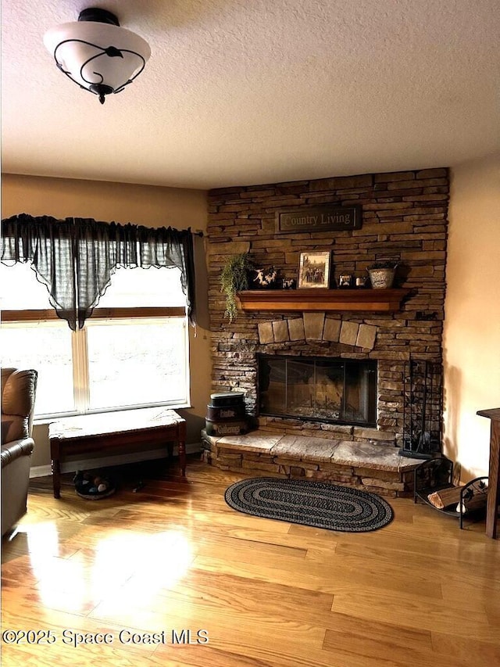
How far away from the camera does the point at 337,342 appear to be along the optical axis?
386 cm

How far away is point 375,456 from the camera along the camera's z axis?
136 inches

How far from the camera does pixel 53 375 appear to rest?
380 cm

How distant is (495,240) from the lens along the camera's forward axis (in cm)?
314

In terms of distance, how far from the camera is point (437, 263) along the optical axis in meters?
3.51

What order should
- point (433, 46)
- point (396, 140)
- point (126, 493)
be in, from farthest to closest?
1. point (126, 493)
2. point (396, 140)
3. point (433, 46)

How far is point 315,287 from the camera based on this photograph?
12.4 ft

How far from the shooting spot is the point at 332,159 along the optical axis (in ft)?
10.6

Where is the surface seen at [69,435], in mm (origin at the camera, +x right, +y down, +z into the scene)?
(-1303, 741, 3303)

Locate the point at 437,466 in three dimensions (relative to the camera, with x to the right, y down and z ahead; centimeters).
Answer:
(141, 99, 341)

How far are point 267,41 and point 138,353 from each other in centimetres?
288

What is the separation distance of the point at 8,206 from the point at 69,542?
2.51m

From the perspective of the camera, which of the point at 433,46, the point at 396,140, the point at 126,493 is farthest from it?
the point at 126,493

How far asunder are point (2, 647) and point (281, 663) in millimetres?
1183

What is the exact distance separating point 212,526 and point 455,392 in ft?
6.68

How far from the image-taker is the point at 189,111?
2.37 meters

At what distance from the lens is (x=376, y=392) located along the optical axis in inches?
149

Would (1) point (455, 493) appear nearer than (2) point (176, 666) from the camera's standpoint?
No

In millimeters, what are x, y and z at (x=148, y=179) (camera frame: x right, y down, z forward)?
(-829, -1261, 3738)

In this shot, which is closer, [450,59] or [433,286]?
[450,59]

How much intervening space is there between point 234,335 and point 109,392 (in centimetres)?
121

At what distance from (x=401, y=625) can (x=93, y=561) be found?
1.64 m

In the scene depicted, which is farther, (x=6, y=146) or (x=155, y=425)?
(x=155, y=425)
